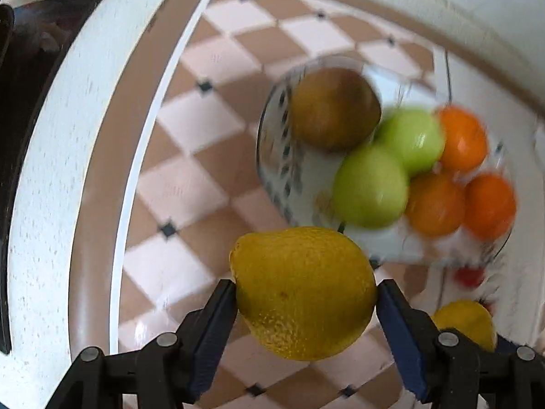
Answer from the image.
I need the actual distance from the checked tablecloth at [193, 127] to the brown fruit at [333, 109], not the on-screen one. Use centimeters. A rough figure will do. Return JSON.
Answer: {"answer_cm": 11}
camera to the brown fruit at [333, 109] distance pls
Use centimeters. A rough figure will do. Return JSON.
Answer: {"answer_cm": 17}
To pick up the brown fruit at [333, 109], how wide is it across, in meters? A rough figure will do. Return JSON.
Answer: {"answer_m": 0.06}
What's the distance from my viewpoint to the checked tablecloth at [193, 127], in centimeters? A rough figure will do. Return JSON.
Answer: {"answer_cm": 20}
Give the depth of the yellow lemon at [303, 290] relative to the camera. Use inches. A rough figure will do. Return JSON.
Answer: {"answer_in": 4}
